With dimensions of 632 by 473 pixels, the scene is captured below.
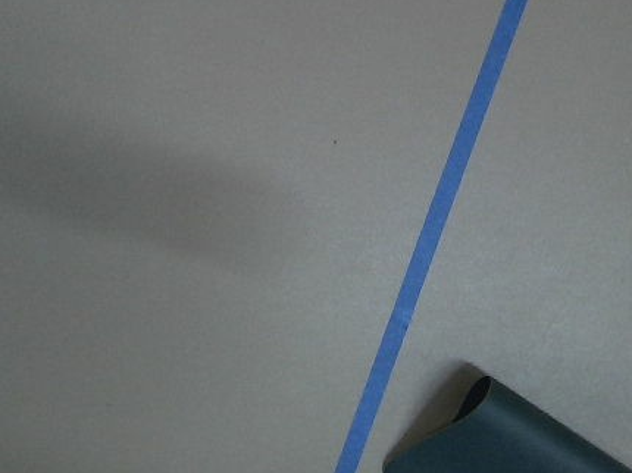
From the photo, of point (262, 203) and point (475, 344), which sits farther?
point (475, 344)

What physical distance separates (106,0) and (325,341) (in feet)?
0.59

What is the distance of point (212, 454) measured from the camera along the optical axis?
0.31m

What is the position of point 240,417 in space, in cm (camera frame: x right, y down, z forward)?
(-3.5, 8.2, 31.3)

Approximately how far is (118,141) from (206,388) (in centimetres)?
11.6

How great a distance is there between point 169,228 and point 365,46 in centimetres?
12.1

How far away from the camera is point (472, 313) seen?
33.6cm

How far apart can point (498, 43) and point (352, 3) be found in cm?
7.5

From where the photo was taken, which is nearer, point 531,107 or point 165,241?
point 165,241

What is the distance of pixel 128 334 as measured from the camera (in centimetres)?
29.5

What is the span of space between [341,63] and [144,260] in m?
0.12

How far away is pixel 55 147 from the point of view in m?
0.28

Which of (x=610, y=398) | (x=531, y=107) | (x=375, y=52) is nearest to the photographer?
(x=375, y=52)

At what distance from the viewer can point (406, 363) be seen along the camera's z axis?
0.33 m

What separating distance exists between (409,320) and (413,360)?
0.064ft

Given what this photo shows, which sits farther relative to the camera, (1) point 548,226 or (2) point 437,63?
(1) point 548,226

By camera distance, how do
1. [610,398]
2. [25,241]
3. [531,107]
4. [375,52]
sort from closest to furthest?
[25,241] < [375,52] < [531,107] < [610,398]

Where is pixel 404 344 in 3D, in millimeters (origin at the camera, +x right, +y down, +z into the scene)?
(42, 51, 329)

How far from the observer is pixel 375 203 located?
0.32 m

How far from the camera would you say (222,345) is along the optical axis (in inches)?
12.08

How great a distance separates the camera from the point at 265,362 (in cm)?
31.3

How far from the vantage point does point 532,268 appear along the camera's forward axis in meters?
0.34

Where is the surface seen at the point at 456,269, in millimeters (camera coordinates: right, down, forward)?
(67, 16, 332)
